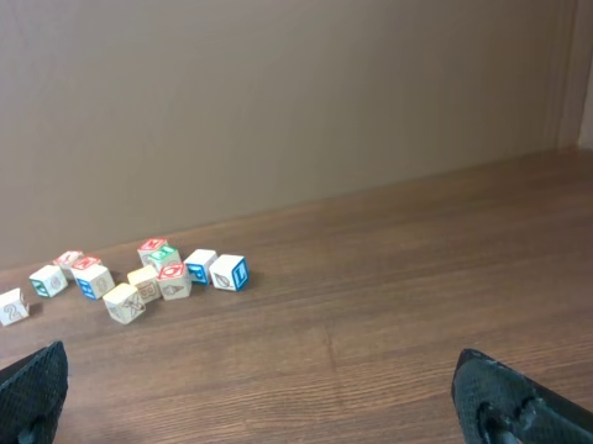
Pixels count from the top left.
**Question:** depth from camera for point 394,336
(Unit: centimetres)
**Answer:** Approximately 35.5 centimetres.

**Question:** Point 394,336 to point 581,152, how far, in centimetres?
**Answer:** About 49.1 centimetres, straight-line.

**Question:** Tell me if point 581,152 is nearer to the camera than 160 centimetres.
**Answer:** Yes

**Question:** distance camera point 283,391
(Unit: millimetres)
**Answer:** 318 millimetres, roughly.

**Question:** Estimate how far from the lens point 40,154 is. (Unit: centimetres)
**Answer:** The camera is 54.0 centimetres from point 40,154.

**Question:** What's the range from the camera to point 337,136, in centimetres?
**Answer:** 60.5 centimetres or so.

